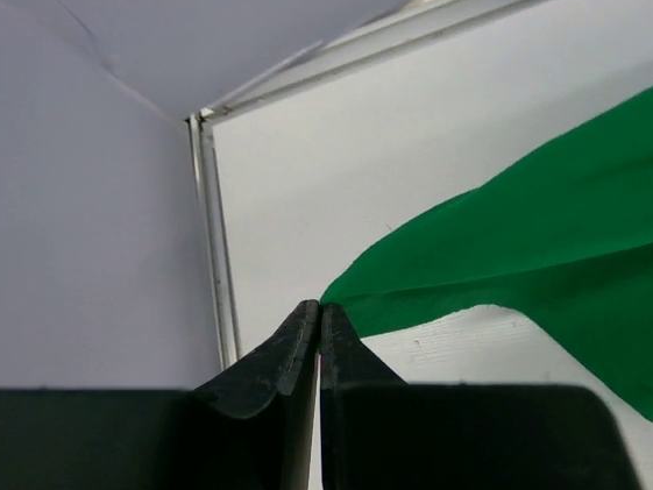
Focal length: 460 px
Out of the point at column 13, row 357 and the point at column 194, row 163, the one further from the camera is the point at column 194, row 163.
Going straight from the point at column 174, row 293 to the point at column 517, row 28 covers 46.9cm.
The nearer to the camera, of the point at column 375, row 371 and the point at column 517, row 28, is the point at column 375, row 371.
The point at column 194, row 163 and the point at column 13, row 357 are 32.1cm apart.
The point at column 174, row 293 lies at roughly 53.1cm from the camera.
Of the point at column 277, row 334 and the point at column 354, row 12, nearest the camera position is the point at column 277, row 334.
The real-world distance between the point at column 354, row 12 and the point at column 277, row 334 is approximately 48.4cm.
